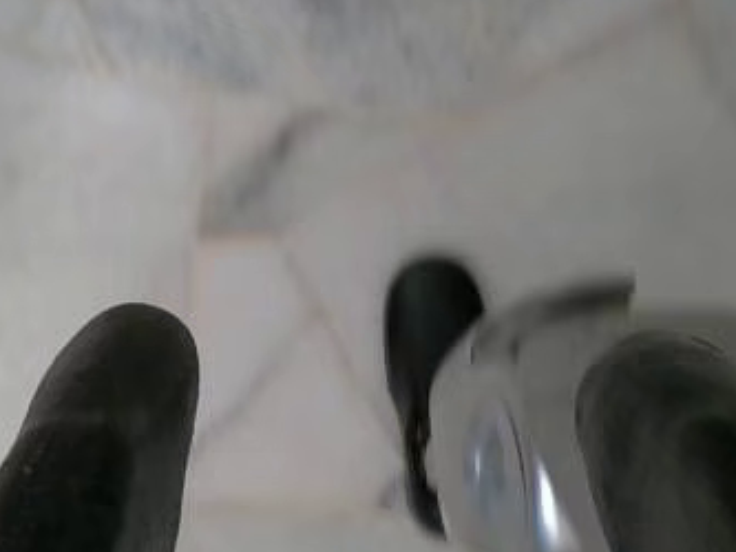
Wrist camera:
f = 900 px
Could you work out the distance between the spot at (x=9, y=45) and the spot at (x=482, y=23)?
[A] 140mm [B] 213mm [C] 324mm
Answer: [C]
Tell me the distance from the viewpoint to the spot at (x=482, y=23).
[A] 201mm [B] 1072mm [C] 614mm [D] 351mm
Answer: [C]
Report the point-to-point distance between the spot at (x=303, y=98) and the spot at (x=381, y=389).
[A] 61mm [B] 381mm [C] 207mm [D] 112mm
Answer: [C]
